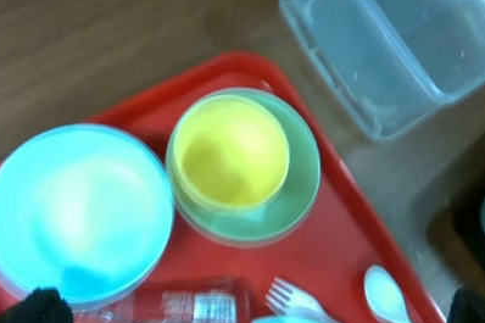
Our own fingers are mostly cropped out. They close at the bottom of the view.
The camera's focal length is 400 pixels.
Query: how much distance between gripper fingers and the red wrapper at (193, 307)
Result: 20.4 cm
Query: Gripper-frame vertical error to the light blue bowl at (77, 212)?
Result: down: 7.9 cm
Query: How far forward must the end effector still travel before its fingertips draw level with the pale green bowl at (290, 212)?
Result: 18.7 cm
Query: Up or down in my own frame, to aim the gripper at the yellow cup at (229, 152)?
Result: down
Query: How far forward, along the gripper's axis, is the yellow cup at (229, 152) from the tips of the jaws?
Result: 22.0 cm
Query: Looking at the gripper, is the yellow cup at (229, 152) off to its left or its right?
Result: left
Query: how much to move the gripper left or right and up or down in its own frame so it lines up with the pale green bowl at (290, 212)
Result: right: 2.3 cm, down: 9.1 cm
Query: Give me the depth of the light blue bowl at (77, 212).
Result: 28.1 cm
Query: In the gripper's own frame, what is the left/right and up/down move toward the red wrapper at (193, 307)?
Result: left: 4.8 cm, down: 14.1 cm
